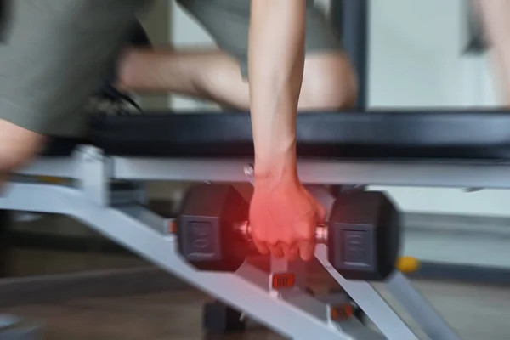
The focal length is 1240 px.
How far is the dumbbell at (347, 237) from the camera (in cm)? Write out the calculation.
Edges: (177, 223), (400, 238)
Actual span ≈ 30.4 cm
Apparent span = √((400 − 177)² + (238 − 223)²) = 224 px
Distance = focal length × actual span / apparent span = 1240 × 30.4 / 224 = 168.3 cm
